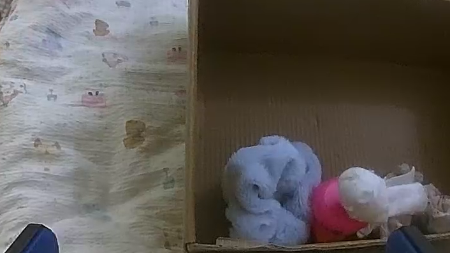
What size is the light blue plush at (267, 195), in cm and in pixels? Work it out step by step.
Actual size ≈ 6.8 cm
Opposite edges: (259, 243), (279, 136)
Size in the image = √((279 − 259)² + (243 − 136)²) = 109 px
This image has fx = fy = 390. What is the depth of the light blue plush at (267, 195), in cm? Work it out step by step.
Distance = focal length × actual size / size in the image = 390 × 6.8 / 109 = 24.3 cm
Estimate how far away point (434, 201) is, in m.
0.260
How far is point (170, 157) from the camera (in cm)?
32.5
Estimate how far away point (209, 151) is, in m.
0.314
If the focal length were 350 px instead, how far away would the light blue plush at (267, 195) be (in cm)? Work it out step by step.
Distance = focal length × actual size / size in the image = 350 × 6.8 / 109 = 21.8 cm
